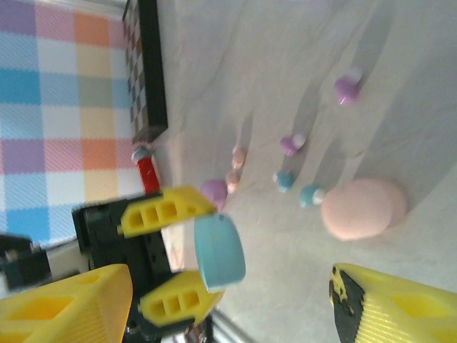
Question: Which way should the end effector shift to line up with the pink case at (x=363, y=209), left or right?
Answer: It's right for the pink case at (x=363, y=209).

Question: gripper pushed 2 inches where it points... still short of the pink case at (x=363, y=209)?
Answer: yes

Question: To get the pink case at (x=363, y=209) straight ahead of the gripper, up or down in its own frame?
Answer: The gripper should go down.

